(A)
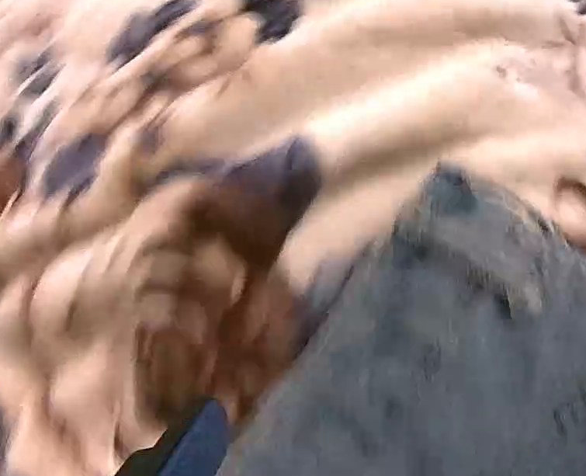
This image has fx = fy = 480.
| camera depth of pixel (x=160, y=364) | 19.5 cm |
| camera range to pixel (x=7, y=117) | 23.5 cm |
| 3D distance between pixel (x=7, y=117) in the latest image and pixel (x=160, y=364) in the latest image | 16.7 cm |
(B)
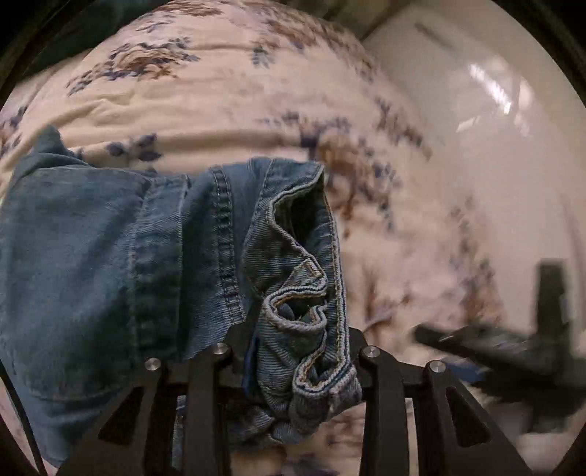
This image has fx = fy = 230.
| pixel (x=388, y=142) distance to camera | 32.8 cm |
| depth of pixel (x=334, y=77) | 34.2 cm |
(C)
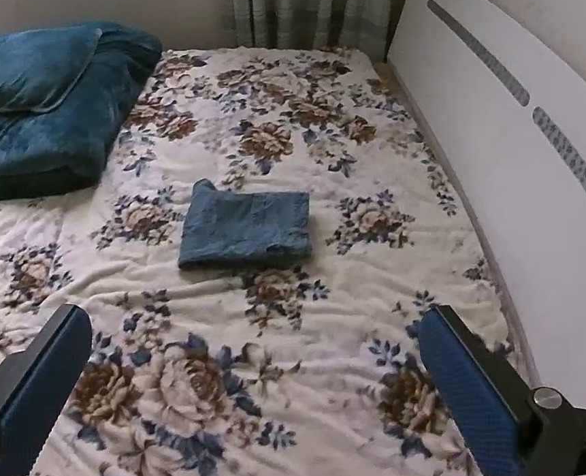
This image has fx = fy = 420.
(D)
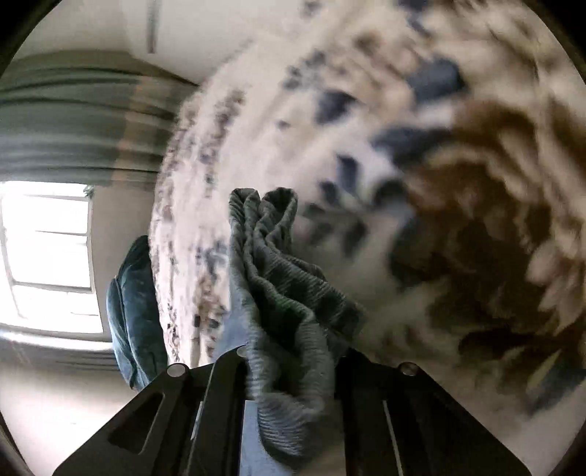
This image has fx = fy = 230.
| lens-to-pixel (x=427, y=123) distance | 11.4 cm |
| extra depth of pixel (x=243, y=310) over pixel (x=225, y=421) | 3.7 cm |
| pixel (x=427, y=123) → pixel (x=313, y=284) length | 12.8 cm |
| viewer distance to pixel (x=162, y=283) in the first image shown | 19.8 cm |
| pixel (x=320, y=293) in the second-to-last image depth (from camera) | 89.5 cm |
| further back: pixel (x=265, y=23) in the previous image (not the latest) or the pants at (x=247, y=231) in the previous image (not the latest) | Pixel (x=265, y=23) in the previous image (not the latest) |
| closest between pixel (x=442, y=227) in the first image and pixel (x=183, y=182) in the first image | Pixel (x=442, y=227) in the first image |
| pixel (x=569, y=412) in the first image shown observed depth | 14.1 cm |
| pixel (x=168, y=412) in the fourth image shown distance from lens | 4.3 cm |
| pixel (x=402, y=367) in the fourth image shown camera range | 6.5 cm |
